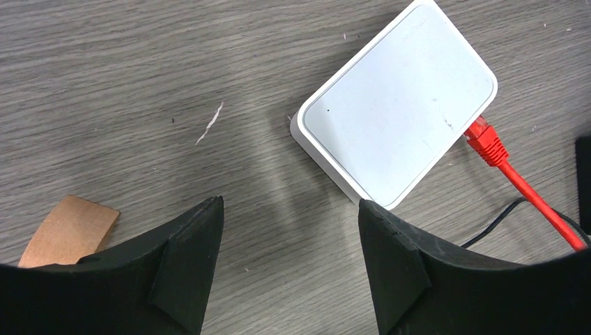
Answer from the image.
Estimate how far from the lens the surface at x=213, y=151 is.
The surface at x=213, y=151 sits about 6.2 inches away.
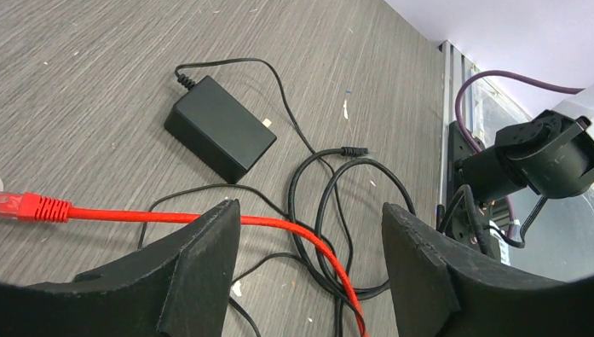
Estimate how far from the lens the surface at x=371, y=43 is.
The surface at x=371, y=43 sits about 20.0 inches away.
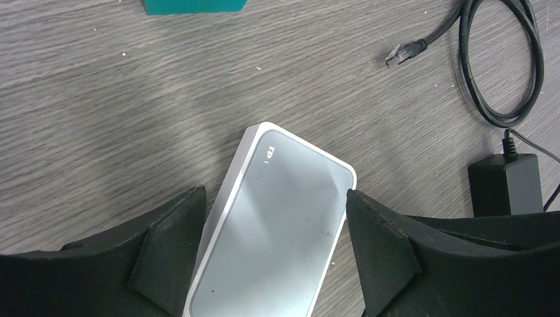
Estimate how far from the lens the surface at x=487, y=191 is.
The surface at x=487, y=191 sits about 9.3 inches away.
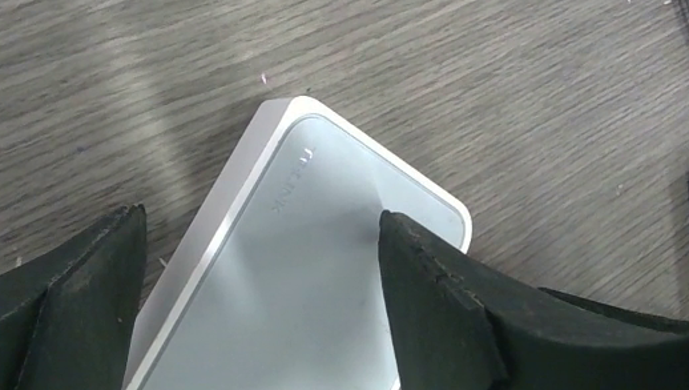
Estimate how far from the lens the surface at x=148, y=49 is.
The surface at x=148, y=49 sits about 5.6 inches away.
